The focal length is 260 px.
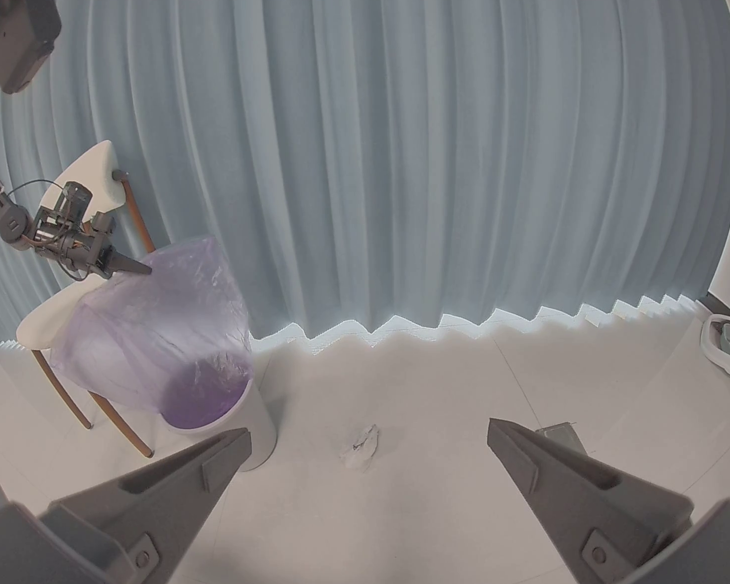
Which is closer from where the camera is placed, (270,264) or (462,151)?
(462,151)

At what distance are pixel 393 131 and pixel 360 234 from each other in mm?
301

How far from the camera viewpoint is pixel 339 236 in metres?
0.800

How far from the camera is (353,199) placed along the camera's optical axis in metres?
0.719

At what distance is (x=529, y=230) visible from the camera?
733 millimetres

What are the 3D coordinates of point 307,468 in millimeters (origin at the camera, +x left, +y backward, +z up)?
(139, -527, -416)

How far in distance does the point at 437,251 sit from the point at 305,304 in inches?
18.18

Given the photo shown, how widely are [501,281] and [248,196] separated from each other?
875 millimetres

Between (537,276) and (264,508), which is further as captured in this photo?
(537,276)

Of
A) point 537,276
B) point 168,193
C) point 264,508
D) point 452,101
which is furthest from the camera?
point 537,276

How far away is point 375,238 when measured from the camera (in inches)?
30.37

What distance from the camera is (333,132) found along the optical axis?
63.3cm

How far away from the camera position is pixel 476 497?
0.427 metres

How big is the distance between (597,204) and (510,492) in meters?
0.930

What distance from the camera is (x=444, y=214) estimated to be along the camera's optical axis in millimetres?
701

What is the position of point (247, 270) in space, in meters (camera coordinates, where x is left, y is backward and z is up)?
(0.390, -0.819, 0.073)

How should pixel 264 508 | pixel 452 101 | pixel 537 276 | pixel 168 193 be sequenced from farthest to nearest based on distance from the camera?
pixel 537 276 → pixel 168 193 → pixel 452 101 → pixel 264 508

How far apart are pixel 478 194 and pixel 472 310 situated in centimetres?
41.6

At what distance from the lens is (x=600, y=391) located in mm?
585

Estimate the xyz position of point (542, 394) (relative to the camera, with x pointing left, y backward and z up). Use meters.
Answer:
(-0.511, -0.619, -0.291)

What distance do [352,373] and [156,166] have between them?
88.0cm

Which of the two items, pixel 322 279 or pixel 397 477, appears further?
pixel 322 279

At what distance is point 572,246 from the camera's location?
76.4cm
